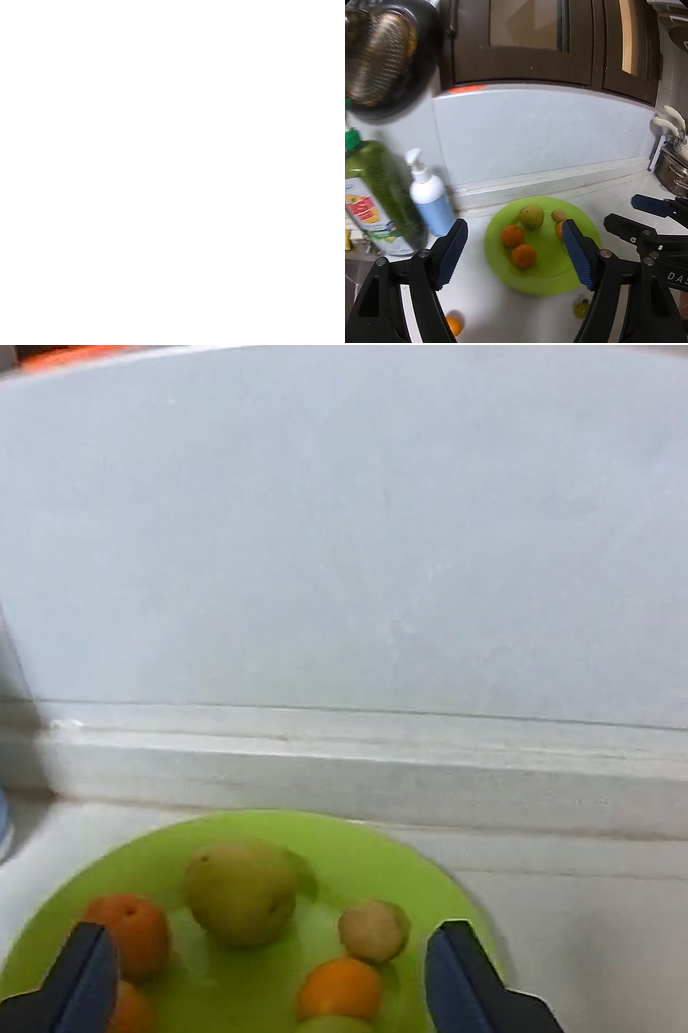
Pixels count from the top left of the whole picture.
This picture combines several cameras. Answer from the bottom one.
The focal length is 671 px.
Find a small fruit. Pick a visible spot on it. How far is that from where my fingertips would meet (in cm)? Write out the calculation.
Where the fingertips would meet: at (276, 939), depth ≈ 12.9 cm
Small fruit: at (373, 927), depth ≈ 27.6 cm
Ahead = object depth - fingertip depth = 27.6 - 12.9 = 14.7 cm
Right of the fingertips ≈ 4.3 cm
Down from the fingertips ≈ 3.7 cm
Distance = √(ahead² + right² + down²) = √(14.7² + 4.3² + 3.7²) = 15.8 cm
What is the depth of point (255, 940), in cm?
28.8
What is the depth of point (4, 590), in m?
0.34
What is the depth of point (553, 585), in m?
0.28
